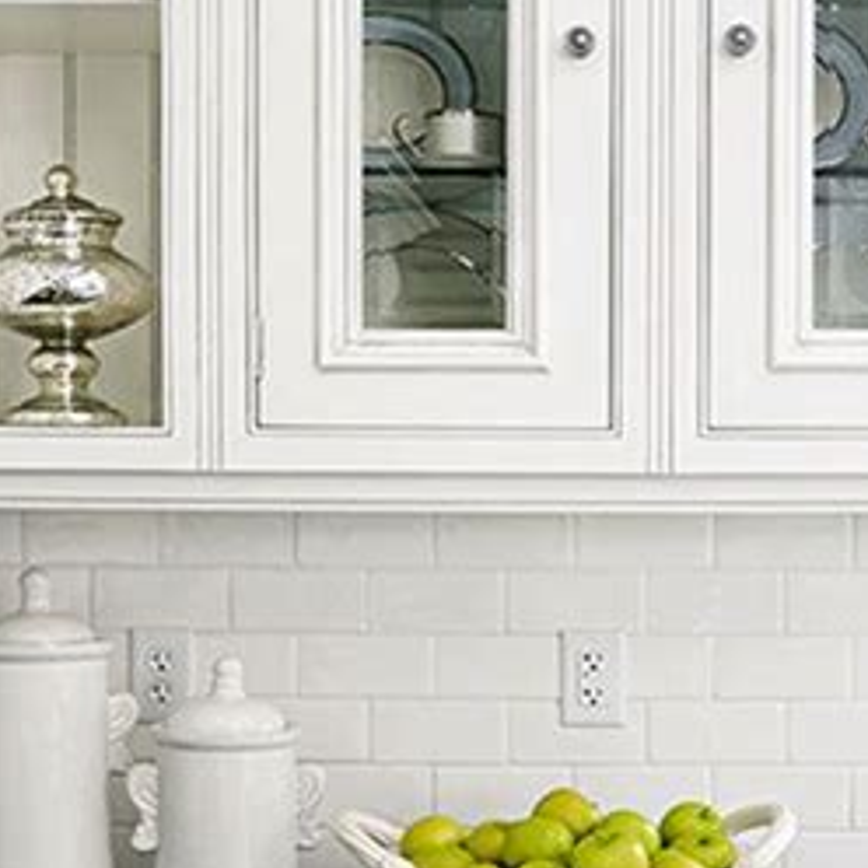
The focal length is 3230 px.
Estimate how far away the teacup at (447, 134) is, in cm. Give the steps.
Edge pixels: (393, 138), (502, 138)
Real size ≈ 10.5 cm
Size in the image = 502 − 393 = 109 px
Depth = focal length × real size / size in the image = 3230 × 10.5 / 109 = 311.1 cm
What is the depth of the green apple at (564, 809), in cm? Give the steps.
Edge pixels: (541, 796), (597, 823)
Real size ≈ 5.8 cm
Size in the image = √((597 − 541)² + (823 − 796)²) = 62 px
Depth = focal length × real size / size in the image = 3230 × 5.8 / 62 = 302.2 cm
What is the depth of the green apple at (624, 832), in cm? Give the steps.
Edge pixels: (590, 831), (658, 848)
Real size ≈ 6.4 cm
Size in the image = √((658 − 590)² + (848 − 831)²) = 70 px
Depth = focal length × real size / size in the image = 3230 × 6.4 / 70 = 295.3 cm
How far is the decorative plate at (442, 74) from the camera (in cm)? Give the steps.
Edge pixels: (416, 19), (446, 158)
Real size ≈ 13.7 cm
Size in the image = √((446 − 416)² + (158 − 19)²) = 142 px
Depth = focal length × real size / size in the image = 3230 × 13.7 / 142 = 311.6 cm
